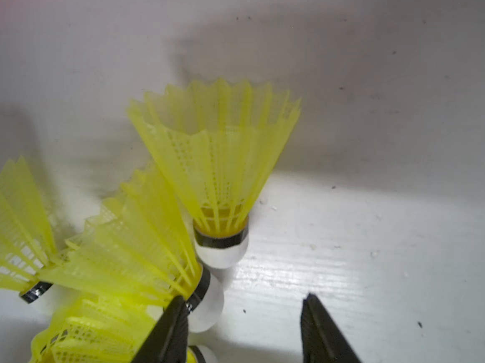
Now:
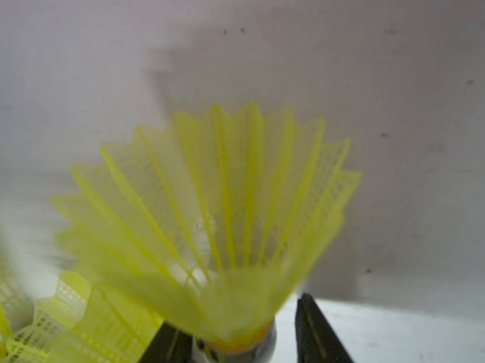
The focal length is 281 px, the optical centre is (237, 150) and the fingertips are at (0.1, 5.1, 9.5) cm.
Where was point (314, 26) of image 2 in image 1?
[293, 16]
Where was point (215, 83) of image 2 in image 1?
[222, 56]
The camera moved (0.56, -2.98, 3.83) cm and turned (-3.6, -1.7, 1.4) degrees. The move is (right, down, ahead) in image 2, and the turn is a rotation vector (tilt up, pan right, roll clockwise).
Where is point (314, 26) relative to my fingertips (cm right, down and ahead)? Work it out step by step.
Same point in image 1: (293, 16)
Lens distortion: small, but non-square pixels can throw off triangulation
Estimated depth: about 7.9 cm
Right of the camera: about 2.2 cm
Down from the camera: about -3.3 cm
From the fingertips = (right, down, depth) - fingertips = (2.2, -3.3, 7.9) - (0.1, 5.1, 9.5) = (2.1, -8.4, -1.6) cm
Between the fingers? no
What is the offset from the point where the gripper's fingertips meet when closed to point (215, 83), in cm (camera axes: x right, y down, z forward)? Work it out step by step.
Same point in image 1: (222, 56)
Lens distortion: small, but non-square pixels can throw off triangulation
Estimated depth: about 8.8 cm
Right of the camera = (x - centre x) * depth / focal length = (215 - 237) * 8.8 / 281 = -0.7 cm
Down from the camera = (y - centre y) * depth / focal length = (83 - 150) * 8.8 / 281 = -2.1 cm
From the fingertips = (right, down, depth) - fingertips = (-0.7, -2.1, 8.8) - (0.1, 5.1, 9.5) = (-0.8, -7.2, -0.7) cm
Between the fingers? no
